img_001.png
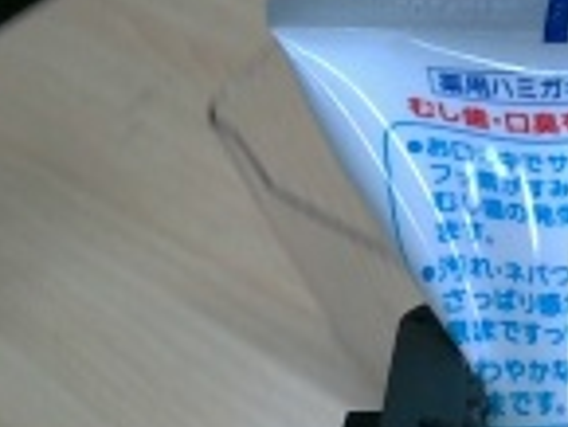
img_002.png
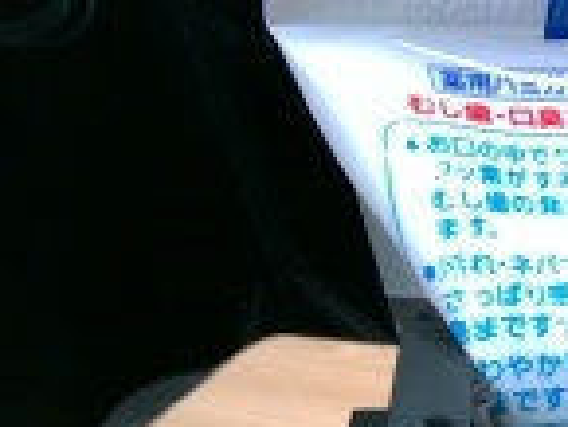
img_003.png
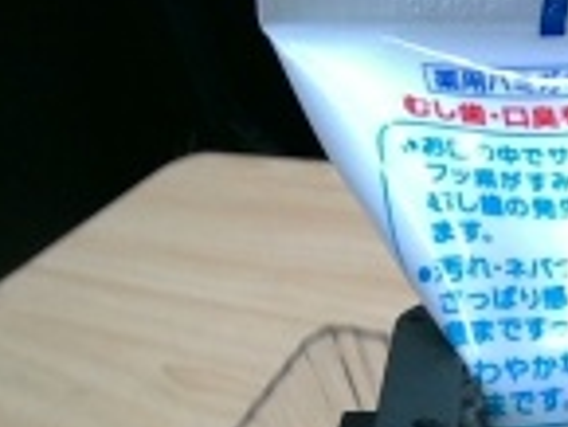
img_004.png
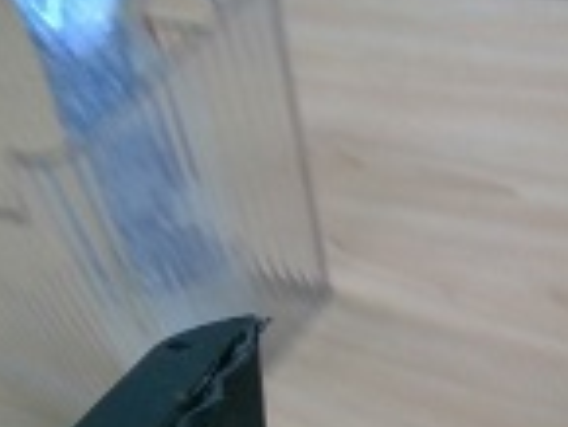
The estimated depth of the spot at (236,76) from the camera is 253 millimeters.
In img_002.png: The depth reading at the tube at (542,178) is 90 millimeters.
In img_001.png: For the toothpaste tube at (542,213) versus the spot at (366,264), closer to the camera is the toothpaste tube at (542,213).
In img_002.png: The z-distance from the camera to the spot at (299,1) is 99 millimeters.
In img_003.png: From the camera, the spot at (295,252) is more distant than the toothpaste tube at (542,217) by 358 millimeters.
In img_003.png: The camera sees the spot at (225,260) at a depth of 459 millimeters.
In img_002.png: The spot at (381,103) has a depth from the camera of 95 millimeters.
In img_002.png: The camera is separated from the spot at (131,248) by 1304 millimeters.
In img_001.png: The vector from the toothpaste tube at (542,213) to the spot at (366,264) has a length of 160 millimeters.
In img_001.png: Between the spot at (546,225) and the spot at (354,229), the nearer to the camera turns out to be the spot at (546,225).
